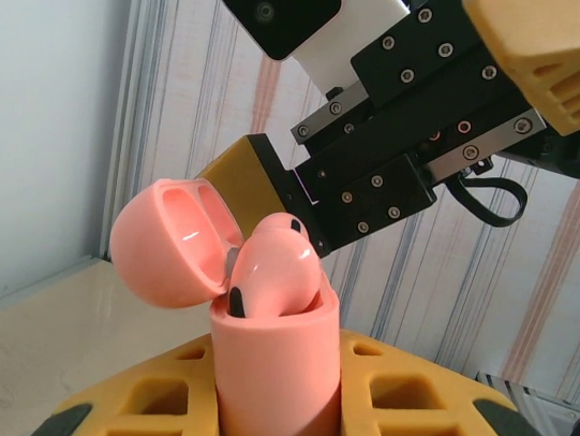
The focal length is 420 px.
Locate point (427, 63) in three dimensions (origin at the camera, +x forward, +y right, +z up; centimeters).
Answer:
(15.4, 5.1, 5.7)

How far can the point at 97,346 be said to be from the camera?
0.561m

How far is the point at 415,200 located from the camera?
0.170 meters

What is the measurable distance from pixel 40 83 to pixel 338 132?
0.636m

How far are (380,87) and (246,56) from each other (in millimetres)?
607

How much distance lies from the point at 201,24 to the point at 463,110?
0.678 meters

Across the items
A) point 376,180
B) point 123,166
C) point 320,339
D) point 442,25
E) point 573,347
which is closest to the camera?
point 320,339

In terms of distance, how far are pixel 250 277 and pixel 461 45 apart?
123 mm

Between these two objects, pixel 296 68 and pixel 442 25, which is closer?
pixel 442 25

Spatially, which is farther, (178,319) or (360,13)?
(178,319)

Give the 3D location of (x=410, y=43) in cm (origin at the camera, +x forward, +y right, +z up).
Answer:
(15.5, 4.5, 6.5)

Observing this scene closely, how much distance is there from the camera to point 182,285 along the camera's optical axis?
0.246 ft

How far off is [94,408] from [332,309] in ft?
0.136

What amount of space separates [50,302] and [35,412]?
0.744 ft

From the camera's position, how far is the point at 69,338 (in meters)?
0.561

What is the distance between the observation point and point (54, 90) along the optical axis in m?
0.667

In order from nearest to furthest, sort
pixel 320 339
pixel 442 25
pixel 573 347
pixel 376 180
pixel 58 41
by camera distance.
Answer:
1. pixel 320 339
2. pixel 442 25
3. pixel 376 180
4. pixel 58 41
5. pixel 573 347

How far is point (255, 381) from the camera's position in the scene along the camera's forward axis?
0.220 ft

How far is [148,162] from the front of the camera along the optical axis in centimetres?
79.8

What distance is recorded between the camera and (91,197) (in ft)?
2.774

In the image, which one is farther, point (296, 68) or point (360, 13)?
point (296, 68)

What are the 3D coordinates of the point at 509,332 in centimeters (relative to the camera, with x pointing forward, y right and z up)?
(70.5, 36.2, -18.7)

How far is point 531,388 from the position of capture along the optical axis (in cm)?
71.6
